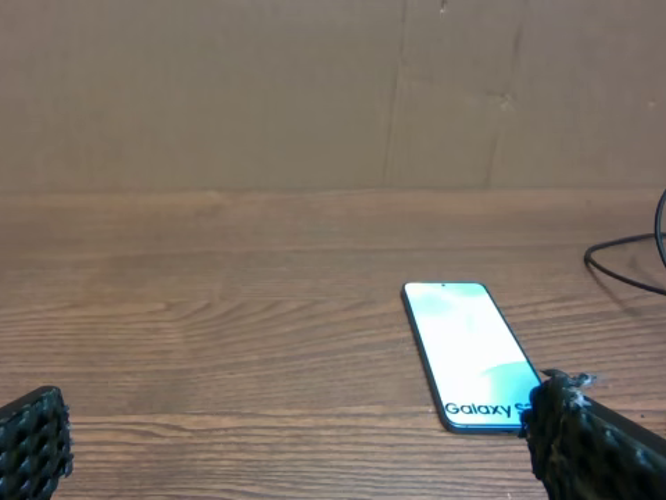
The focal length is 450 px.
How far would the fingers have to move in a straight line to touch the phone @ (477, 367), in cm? 27.1 cm
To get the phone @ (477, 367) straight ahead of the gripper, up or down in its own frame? down
